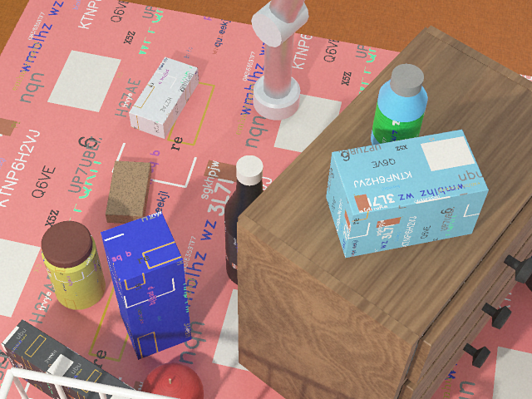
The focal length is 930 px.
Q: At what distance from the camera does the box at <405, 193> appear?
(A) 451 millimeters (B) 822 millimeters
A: (B)
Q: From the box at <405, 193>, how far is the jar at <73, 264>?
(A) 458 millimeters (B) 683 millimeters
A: (A)
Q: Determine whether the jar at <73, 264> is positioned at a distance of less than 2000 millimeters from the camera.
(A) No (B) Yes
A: (B)
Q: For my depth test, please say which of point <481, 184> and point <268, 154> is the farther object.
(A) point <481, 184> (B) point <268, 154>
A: (B)
